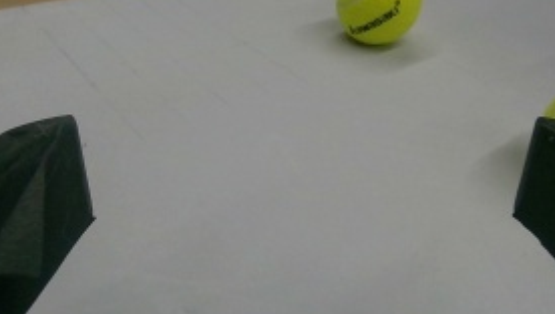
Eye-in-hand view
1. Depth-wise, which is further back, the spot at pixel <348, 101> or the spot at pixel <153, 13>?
The spot at pixel <153, 13>
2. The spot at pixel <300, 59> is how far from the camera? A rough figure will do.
34 cm
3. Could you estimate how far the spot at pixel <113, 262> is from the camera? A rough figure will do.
18 cm
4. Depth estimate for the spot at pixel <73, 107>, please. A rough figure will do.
26 cm
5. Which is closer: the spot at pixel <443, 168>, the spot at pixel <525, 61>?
The spot at pixel <443, 168>
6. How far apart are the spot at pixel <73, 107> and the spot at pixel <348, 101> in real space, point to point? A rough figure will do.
17 cm
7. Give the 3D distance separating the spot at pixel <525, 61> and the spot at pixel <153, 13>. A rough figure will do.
32 cm
